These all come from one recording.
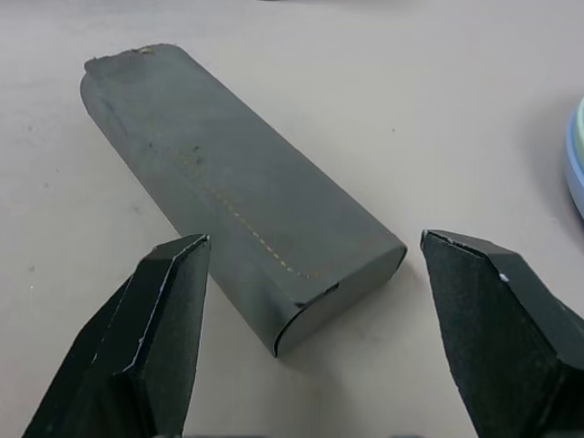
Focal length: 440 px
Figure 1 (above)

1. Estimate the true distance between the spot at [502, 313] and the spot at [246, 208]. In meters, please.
0.087
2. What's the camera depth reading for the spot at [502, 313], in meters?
0.074
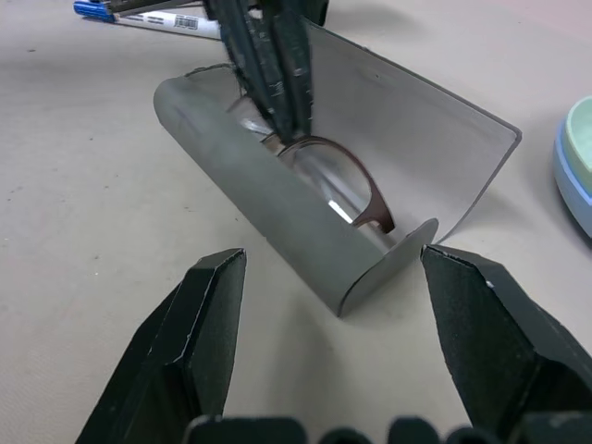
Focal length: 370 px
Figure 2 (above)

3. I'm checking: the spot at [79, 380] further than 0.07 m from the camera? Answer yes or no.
Yes
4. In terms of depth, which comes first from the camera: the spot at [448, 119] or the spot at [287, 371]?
spot at [287, 371]
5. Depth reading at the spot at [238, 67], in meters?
0.159
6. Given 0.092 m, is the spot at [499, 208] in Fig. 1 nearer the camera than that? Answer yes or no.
No
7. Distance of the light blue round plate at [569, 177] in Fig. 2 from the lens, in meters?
0.174
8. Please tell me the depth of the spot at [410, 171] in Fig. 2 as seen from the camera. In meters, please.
0.190
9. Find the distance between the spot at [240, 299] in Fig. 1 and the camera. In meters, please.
0.138
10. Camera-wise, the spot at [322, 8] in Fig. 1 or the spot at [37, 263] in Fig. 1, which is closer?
spot at [37, 263] in Fig. 1
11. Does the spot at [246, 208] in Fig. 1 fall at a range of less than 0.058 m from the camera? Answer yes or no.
No
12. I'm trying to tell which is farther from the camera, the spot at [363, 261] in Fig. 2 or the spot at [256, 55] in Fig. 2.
spot at [256, 55] in Fig. 2
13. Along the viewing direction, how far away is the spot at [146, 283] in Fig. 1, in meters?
0.074
